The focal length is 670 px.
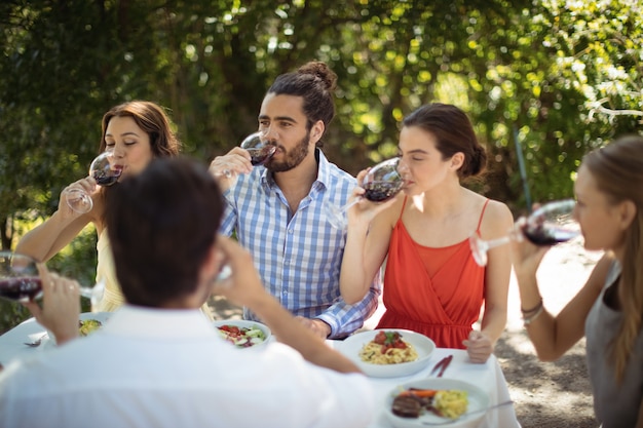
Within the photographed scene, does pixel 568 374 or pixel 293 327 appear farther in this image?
pixel 568 374

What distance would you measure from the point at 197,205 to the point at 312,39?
20.2ft

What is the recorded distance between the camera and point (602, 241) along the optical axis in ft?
6.54

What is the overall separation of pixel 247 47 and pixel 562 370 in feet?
15.3

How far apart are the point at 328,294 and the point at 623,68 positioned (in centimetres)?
370

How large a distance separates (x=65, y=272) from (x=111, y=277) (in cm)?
119

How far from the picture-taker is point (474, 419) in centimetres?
180

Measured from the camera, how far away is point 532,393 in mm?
3932

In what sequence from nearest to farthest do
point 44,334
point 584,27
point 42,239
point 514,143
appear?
point 44,334
point 42,239
point 584,27
point 514,143

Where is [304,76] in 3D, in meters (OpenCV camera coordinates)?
(-0.08, -0.68, 3.29)

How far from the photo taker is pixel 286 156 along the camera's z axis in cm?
316

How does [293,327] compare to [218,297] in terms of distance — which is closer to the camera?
[293,327]

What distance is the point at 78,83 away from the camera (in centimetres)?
563

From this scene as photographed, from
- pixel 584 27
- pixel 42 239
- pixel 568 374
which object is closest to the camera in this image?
pixel 42 239

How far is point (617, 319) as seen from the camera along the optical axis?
6.55ft

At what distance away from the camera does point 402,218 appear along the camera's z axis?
300 centimetres

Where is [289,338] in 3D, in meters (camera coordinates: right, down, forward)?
(-0.08, 0.32, 1.71)

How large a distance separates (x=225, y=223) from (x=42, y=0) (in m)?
3.29

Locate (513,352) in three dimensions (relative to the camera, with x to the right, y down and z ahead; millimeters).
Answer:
(1315, 952, 4566)

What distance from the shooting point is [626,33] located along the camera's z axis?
5.36 m

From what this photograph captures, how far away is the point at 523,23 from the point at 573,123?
1134 millimetres

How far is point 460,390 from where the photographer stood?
1.94 meters

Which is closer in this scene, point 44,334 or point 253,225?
point 44,334
